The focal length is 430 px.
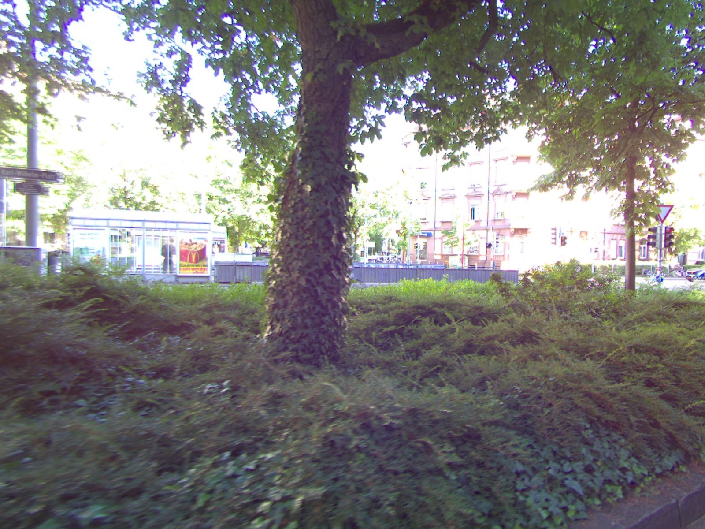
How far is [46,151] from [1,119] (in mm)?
33574

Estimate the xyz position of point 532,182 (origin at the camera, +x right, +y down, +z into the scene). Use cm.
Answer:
(535, -234, 1258)

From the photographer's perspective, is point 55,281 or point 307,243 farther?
point 55,281

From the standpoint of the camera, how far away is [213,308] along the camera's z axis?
595 centimetres

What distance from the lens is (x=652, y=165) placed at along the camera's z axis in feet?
37.0

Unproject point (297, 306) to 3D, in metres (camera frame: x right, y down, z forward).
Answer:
(-0.48, 0.36, 3.87)

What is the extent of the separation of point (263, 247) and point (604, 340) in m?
3.19

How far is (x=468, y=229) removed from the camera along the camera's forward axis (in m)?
48.8

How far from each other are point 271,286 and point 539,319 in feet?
11.4

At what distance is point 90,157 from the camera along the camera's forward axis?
33603 mm

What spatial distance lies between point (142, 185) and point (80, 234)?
1796cm

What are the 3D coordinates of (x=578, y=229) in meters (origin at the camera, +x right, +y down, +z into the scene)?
(24.73, -3.72, 46.09)

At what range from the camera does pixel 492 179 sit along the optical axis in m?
46.6

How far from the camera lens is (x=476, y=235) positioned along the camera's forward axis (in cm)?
4454

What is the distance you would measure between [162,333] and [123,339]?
412 millimetres

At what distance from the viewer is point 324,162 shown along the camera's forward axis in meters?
3.96

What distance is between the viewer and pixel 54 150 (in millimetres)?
35424

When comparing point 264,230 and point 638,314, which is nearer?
point 264,230

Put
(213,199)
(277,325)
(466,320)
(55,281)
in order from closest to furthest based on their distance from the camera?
1. (277,325)
2. (55,281)
3. (466,320)
4. (213,199)

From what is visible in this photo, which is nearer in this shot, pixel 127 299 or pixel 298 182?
pixel 298 182

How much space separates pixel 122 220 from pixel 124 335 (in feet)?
49.1

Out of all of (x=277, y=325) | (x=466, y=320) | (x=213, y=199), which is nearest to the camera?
(x=277, y=325)

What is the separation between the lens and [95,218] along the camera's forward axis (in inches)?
719
